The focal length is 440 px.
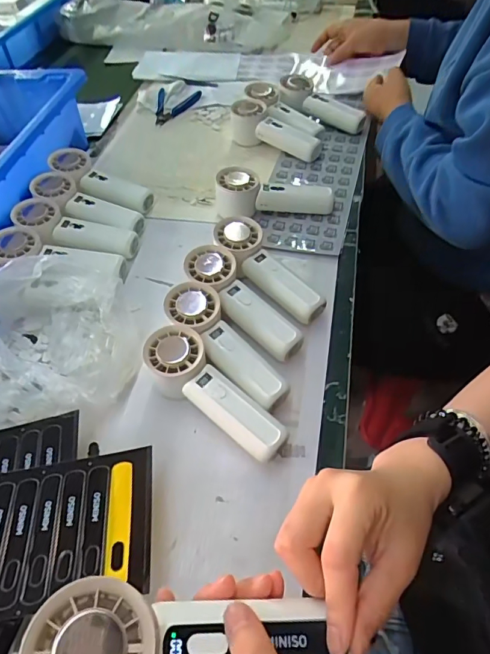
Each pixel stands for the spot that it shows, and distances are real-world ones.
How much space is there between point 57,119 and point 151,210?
0.822 ft

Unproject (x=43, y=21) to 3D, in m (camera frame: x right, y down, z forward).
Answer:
(-0.585, -0.886, 1.290)

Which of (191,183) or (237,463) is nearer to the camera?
(237,463)

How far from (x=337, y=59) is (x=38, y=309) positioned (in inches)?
39.52

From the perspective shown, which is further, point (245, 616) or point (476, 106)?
point (476, 106)

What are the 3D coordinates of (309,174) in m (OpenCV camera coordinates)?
(0.101, -0.240, 0.698)

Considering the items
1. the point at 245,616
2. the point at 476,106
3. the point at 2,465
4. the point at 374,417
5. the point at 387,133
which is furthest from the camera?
the point at 374,417

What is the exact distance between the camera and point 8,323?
0.523 m

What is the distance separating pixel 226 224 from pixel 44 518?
0.356 meters

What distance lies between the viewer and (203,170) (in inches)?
29.41

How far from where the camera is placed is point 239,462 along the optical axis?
0.399 m

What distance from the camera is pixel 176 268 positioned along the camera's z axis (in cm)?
57.1

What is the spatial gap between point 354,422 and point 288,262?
2.607ft

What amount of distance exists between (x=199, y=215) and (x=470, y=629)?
55.0 centimetres

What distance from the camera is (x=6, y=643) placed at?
299 mm

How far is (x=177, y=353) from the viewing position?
1.368 feet

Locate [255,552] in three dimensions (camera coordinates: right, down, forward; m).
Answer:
(0.008, 0.180, 0.354)

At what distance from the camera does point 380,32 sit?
1.122 meters

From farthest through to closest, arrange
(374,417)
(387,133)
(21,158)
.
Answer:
(374,417) → (387,133) → (21,158)

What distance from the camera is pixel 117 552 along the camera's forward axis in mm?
321

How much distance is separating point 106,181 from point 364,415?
910 millimetres

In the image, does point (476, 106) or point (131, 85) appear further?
point (131, 85)

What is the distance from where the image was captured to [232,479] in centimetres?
39.1
